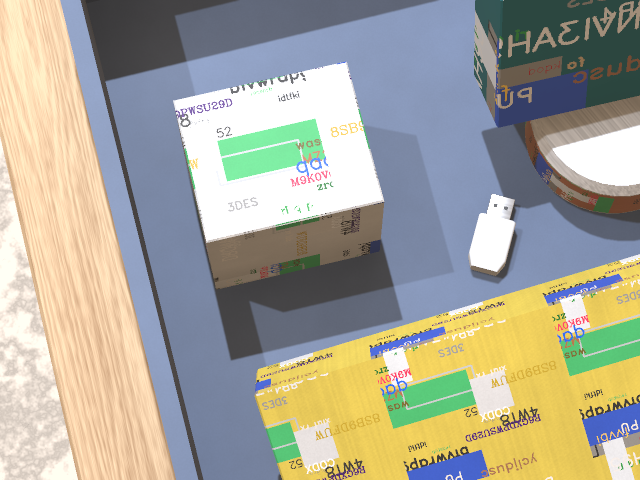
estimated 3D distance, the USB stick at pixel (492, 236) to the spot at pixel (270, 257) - 0.112 m
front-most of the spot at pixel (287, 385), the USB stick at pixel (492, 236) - the spot at pixel (287, 385)
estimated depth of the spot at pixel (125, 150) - 0.944 m
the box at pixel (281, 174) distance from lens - 0.856 m
